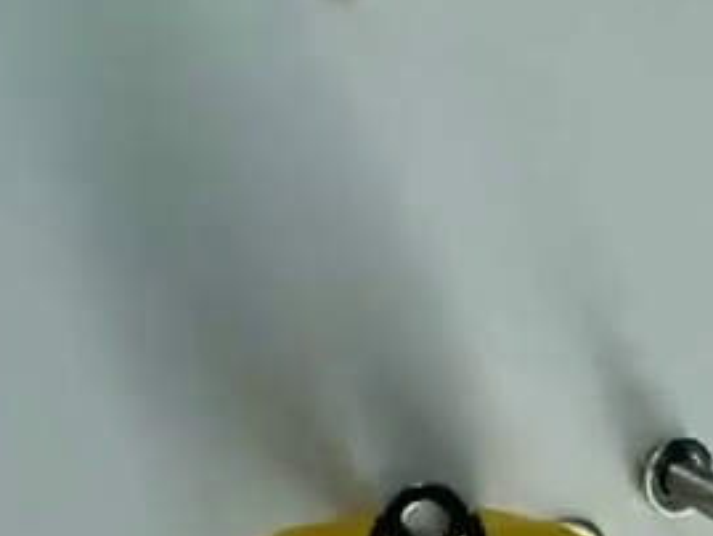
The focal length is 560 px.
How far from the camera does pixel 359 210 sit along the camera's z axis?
0.421 feet

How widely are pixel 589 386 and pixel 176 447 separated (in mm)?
98

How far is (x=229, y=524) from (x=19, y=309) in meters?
0.078

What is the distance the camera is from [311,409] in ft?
0.406

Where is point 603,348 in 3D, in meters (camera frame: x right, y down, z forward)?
(0.057, 0.019, 0.122)

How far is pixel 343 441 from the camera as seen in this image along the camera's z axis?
12.2cm

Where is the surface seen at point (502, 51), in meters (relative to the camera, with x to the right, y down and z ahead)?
(0.036, -0.055, 0.131)

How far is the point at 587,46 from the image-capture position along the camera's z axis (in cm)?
13.0

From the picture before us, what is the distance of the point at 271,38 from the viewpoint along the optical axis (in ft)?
0.442

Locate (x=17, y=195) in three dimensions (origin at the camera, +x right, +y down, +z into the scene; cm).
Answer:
(-9.4, -2.0, 13.4)

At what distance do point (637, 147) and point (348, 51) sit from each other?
77 millimetres

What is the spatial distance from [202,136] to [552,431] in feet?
0.358

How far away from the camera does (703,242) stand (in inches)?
4.84

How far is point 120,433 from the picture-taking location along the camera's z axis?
125 mm

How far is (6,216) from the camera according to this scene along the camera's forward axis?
13.4 cm

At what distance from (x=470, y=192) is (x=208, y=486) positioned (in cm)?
9.3

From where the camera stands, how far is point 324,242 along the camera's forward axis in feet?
0.419
